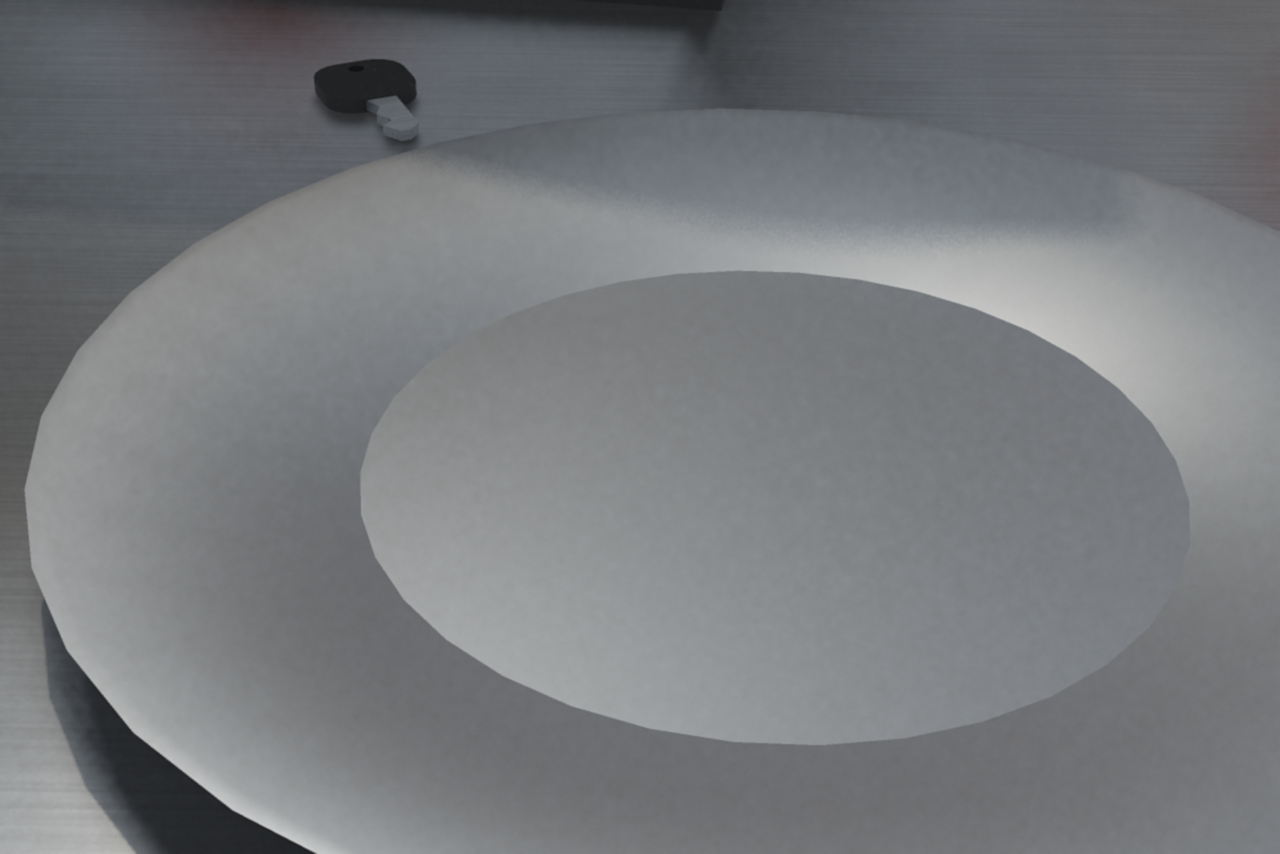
The key @ (371, 93) is more remote from the camera than the plate @ (694, 499) by 14 centimetres.
The real-world distance between the key @ (371, 93) and the spot at pixel (208, 657) is approximately 22 centimetres.
Of the two, the spot at pixel (1103, 59) and the spot at pixel (1037, 511), the one nearest the camera is the spot at pixel (1037, 511).
The range offset of the spot at pixel (1055, 139) beyond the spot at pixel (988, 499) is 13 centimetres.
Between the spot at pixel (208, 657) and the spot at pixel (472, 337), the more distant from the lens is the spot at pixel (472, 337).
